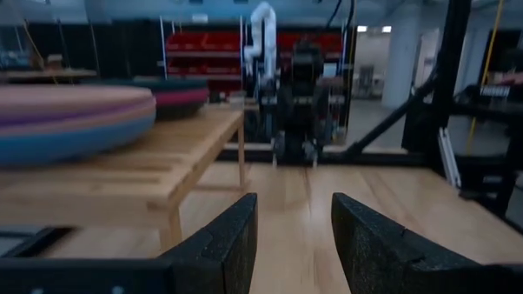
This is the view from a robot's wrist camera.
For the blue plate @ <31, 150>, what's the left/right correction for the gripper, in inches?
My estimate is 7.7 inches left.
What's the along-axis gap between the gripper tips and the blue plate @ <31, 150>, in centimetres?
That'd be 10.4 centimetres.
